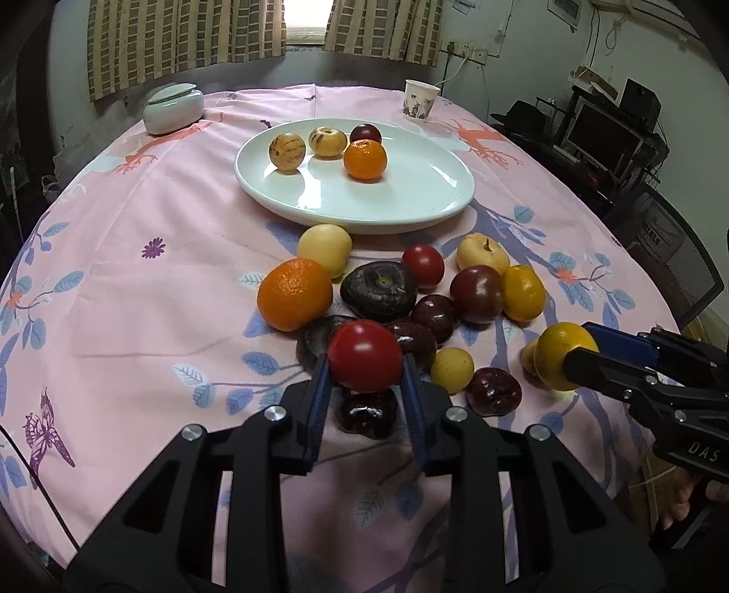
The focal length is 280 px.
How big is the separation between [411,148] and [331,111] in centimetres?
24.9

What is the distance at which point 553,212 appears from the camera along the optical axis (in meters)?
0.32

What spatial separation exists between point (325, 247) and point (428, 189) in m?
0.17

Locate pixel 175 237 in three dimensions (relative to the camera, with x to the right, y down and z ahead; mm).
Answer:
(-169, -46, 207)

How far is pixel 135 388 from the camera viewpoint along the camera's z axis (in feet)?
0.39

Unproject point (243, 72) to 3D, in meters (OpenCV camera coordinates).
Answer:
(-0.503, -0.904, 0.824)

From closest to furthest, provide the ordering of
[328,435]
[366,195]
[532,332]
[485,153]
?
[328,435] < [532,332] < [366,195] < [485,153]

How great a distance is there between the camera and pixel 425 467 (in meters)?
0.07

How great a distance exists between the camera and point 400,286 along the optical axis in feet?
0.57

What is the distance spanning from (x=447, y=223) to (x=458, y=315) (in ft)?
0.40

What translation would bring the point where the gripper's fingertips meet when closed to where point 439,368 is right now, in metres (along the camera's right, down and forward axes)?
(0.041, 0.007, 0.013)

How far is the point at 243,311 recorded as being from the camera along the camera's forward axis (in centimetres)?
16.9

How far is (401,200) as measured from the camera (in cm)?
27.2

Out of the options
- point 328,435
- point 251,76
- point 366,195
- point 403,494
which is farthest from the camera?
point 251,76

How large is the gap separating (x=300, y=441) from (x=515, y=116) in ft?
4.85

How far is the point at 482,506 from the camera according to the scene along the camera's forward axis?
0.04 metres

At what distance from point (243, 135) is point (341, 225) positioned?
0.31 metres

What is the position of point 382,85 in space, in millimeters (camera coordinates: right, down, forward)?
(81, -902, 1004)

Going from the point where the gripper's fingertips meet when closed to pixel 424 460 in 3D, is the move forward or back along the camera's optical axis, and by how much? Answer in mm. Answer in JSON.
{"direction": "back", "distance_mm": 64}

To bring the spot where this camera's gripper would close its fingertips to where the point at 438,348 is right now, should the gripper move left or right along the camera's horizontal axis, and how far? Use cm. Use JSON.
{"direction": "right", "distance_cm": 4.8}

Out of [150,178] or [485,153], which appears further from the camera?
[485,153]

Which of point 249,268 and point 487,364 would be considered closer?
point 487,364

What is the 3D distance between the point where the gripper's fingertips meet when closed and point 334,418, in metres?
0.04

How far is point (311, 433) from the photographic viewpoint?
0.07m

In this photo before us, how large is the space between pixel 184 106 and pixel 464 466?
632 millimetres

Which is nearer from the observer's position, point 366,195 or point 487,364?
point 487,364

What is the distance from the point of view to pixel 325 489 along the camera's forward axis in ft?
0.35
